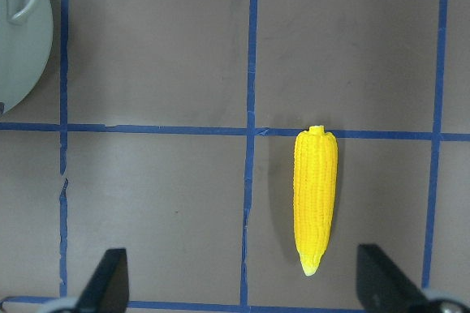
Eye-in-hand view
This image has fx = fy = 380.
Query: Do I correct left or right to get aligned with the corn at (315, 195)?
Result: right
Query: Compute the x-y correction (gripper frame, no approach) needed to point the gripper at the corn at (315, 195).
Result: 10.8cm to the right / 6.2cm down
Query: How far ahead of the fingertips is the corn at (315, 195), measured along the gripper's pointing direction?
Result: 28.1cm
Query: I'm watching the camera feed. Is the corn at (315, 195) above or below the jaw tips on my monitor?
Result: above
